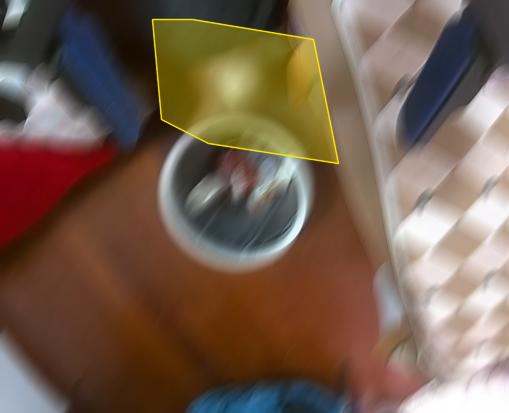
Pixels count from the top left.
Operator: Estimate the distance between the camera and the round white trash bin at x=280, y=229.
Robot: 55.2 centimetres
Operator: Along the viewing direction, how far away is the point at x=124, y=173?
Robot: 83.5 centimetres
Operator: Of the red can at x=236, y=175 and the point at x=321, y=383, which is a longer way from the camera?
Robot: The point at x=321, y=383
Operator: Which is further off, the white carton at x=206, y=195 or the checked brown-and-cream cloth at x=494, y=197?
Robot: The white carton
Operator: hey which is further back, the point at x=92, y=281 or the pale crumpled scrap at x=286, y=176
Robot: The point at x=92, y=281
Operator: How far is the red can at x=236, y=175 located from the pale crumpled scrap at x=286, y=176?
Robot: 10.1 centimetres
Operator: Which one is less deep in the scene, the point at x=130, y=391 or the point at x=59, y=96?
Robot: The point at x=59, y=96
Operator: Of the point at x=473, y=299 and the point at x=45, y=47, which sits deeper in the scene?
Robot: The point at x=473, y=299
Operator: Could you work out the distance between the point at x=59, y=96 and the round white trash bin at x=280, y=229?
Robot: 41.1 centimetres
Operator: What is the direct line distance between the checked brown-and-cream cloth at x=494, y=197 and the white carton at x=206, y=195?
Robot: 46.3 centimetres
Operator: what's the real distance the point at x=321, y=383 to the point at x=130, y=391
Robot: 82.9 centimetres
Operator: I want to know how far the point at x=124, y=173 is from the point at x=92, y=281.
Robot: 42.4 centimetres
